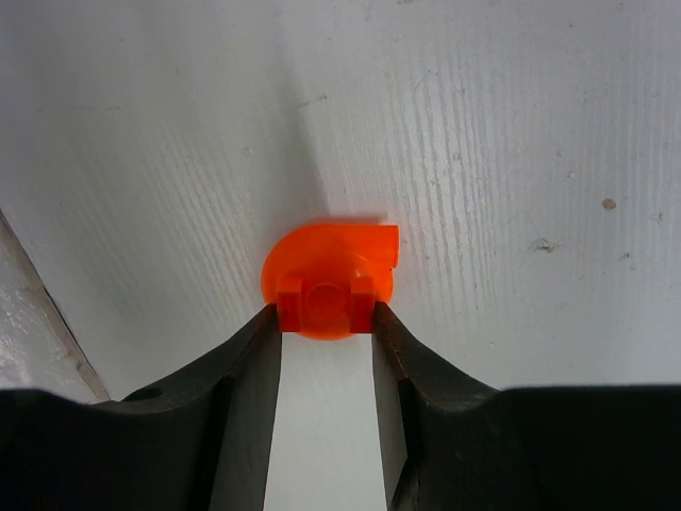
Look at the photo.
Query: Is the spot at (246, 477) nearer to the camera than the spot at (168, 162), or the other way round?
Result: The spot at (246, 477).
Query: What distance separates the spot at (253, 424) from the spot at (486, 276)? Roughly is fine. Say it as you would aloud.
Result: Four inches.
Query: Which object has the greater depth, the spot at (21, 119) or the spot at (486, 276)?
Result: The spot at (486, 276).
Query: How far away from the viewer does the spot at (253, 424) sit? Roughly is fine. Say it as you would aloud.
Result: Four inches.
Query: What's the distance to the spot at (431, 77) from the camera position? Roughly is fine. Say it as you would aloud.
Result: Five inches.
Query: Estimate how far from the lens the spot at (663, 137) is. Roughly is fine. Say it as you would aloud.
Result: Six inches.
